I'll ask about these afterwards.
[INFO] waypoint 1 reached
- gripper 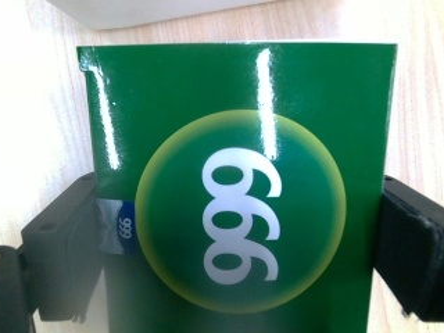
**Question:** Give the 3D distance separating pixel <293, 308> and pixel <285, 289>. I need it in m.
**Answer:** Roughly 0.007 m.

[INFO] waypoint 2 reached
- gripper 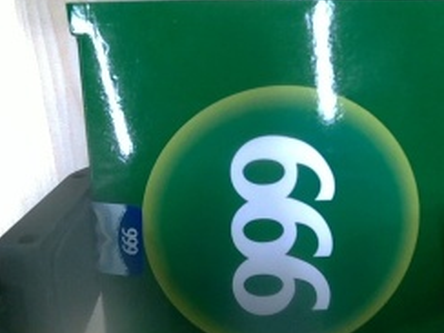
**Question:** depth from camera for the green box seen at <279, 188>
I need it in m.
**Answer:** Roughly 0.075 m.

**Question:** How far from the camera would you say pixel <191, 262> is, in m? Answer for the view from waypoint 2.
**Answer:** Roughly 0.080 m.

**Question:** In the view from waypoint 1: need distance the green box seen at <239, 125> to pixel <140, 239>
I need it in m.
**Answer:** Roughly 0.039 m.

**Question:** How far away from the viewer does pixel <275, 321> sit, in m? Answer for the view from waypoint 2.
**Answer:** Roughly 0.081 m.

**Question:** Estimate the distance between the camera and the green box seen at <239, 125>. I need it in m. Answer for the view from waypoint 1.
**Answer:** Roughly 0.073 m.

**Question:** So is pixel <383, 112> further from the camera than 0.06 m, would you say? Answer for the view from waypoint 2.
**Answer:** Yes.

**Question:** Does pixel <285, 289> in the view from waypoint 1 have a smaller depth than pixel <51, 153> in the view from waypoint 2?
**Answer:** Yes.

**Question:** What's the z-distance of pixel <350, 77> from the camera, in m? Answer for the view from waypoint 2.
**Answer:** Roughly 0.070 m.

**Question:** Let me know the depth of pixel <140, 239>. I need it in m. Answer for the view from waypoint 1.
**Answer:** Roughly 0.079 m.

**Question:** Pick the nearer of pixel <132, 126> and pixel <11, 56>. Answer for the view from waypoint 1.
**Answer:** Pixel <132, 126>.

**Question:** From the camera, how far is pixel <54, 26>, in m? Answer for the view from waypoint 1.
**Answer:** Roughly 0.163 m.

